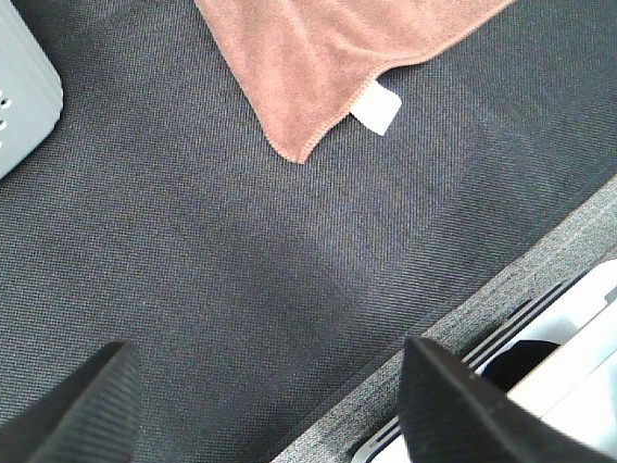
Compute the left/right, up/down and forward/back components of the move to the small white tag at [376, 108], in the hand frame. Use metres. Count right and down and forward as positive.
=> [0.073, -0.027, 0.248]
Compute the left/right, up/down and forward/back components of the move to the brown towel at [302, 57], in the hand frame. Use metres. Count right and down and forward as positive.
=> [0.027, -0.058, 0.270]
